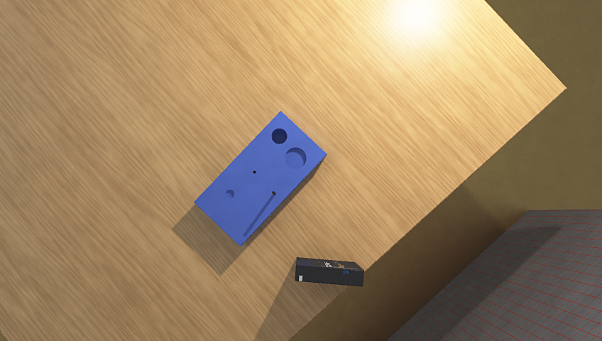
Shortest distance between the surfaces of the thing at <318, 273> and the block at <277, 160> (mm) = 79
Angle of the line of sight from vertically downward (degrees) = 4
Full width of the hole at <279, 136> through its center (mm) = 26
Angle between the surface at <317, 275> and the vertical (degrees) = 90
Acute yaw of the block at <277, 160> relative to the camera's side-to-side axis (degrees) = 47
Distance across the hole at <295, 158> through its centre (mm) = 35
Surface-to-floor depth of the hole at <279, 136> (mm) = 29
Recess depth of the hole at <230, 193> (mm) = 4
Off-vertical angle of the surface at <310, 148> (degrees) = 90
